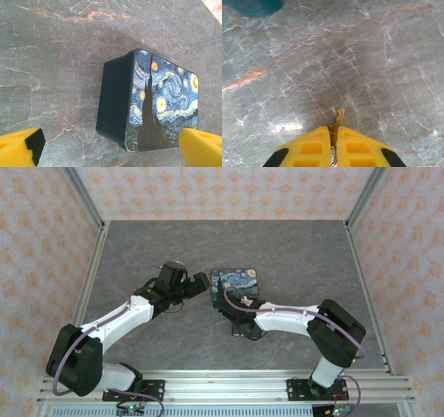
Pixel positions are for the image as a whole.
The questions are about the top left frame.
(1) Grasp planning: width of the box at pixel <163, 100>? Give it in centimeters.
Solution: Approx. 12.5 cm
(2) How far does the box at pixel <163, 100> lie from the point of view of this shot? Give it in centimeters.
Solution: Approx. 19.5 cm
